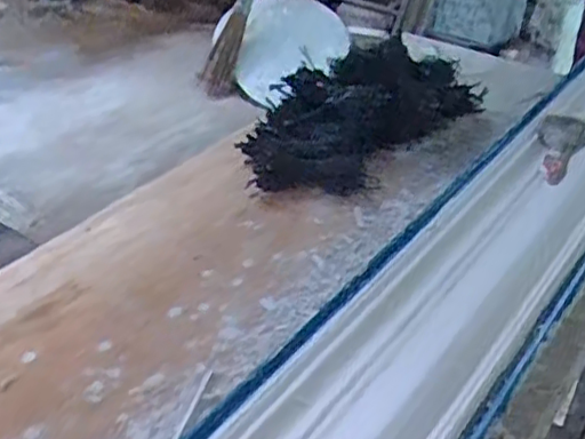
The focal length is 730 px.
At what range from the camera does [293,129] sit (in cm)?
106.9

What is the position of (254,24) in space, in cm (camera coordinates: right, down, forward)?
(-14.3, -72.8, 271.7)

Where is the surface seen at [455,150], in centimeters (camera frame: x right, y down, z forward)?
(25.1, -10.7, 111.0)

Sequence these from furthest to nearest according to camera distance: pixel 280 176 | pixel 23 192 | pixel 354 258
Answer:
pixel 23 192
pixel 280 176
pixel 354 258

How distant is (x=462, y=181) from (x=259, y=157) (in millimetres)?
294

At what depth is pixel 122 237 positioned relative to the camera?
37.99 inches

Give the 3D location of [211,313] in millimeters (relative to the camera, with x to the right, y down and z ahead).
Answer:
(-89, 104, 804)

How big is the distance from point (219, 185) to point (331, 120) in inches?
7.52

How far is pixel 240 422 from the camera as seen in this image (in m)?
0.614

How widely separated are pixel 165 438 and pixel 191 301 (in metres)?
0.189

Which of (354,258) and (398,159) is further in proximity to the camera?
(398,159)

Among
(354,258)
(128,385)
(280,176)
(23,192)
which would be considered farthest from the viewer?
(23,192)

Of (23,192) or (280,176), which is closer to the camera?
(280,176)

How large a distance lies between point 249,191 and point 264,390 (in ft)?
1.385

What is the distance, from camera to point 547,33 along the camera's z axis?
211.1cm

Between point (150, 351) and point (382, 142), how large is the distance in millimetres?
488

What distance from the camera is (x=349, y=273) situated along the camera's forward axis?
87.1 cm

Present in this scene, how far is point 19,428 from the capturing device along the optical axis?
684 millimetres

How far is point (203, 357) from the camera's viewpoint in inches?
30.05

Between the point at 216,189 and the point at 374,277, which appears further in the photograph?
the point at 216,189

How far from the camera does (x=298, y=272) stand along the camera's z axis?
86.7 cm

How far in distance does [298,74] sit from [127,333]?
1.595 ft

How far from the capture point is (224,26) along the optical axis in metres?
2.767
